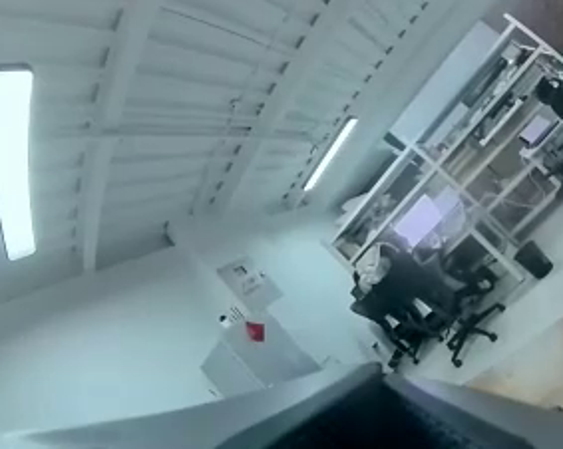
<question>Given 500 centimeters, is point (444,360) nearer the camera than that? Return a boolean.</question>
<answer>true</answer>
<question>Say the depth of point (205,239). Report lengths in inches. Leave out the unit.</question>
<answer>119</answer>
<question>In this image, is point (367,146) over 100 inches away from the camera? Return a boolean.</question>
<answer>true</answer>
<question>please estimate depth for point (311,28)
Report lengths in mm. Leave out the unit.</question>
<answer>2133</answer>
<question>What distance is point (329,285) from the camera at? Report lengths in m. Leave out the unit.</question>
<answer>3.32</answer>
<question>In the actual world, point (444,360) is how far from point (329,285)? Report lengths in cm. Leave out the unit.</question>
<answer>154</answer>
